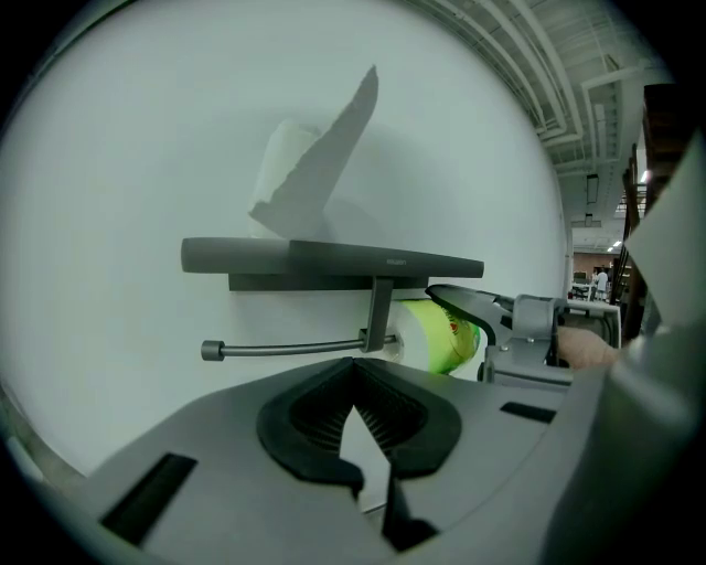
Prompt: How much extra depth does point <317, 238> have over the shelf seen at <330, 255>?
Response: approximately 9.0 cm

Prompt: what depth is point <200, 321> at
Response: approximately 15.2 cm

Prompt: Which is the more faraway one, point <375, 392> or point <363, 272>?
Response: point <363, 272>

Prompt: Estimate how far from the lens point <343, 416> is.
Response: approximately 9.1 cm

